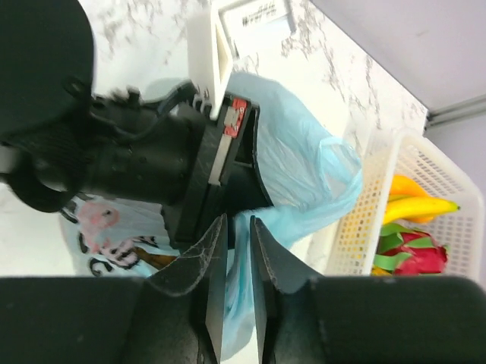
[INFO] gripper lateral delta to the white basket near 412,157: 0.28 m right
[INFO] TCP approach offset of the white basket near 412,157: 0.26 m
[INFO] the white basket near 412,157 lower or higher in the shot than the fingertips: higher
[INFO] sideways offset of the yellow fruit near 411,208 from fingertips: 0.26 m right
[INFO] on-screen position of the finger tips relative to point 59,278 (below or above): above
